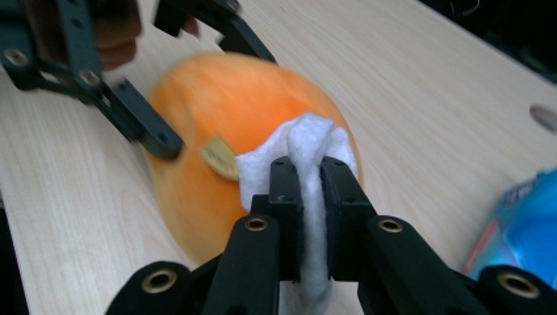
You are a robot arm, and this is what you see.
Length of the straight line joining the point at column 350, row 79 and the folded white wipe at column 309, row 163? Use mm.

266 millimeters

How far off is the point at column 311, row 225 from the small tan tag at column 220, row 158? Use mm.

41 millimeters

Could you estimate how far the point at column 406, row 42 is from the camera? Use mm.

402 millimeters

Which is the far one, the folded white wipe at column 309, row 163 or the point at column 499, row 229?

the point at column 499, row 229

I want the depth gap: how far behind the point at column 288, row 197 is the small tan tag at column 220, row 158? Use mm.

27 millimeters

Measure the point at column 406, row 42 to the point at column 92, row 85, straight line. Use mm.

407 millimeters

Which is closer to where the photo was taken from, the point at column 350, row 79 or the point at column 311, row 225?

the point at column 311, row 225

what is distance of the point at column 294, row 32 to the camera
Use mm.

373 millimeters

